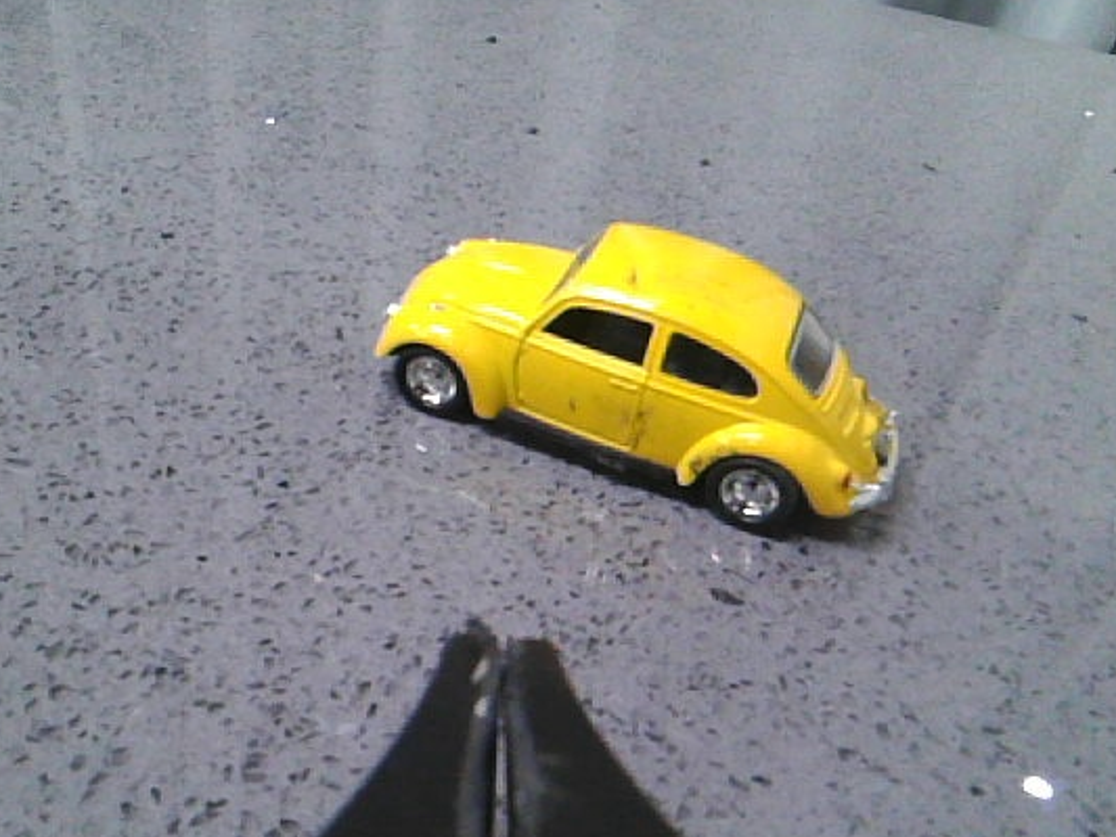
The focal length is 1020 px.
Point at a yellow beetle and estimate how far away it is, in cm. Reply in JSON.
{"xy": [650, 344], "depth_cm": 19.5}
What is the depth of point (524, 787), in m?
0.082
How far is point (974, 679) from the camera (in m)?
0.183
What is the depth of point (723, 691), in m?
0.172
